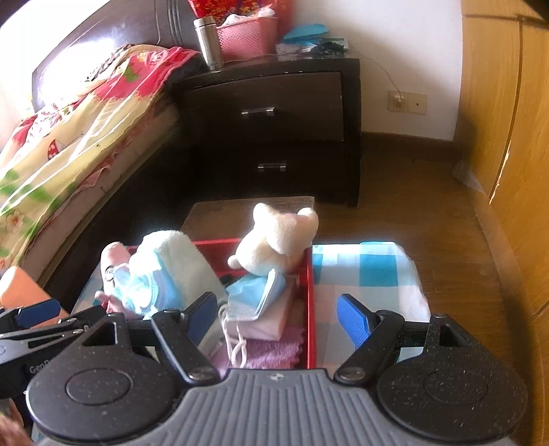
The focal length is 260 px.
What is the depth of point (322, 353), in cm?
27.7
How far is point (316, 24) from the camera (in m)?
0.670
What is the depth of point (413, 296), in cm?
29.8
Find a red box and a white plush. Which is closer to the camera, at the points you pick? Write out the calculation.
Red box: pixel (216, 251), depth ≈ 34.4 cm
White plush: pixel (279, 237), depth ≈ 26.4 cm
Depths: 26.4 < 34.4
Closer: white plush
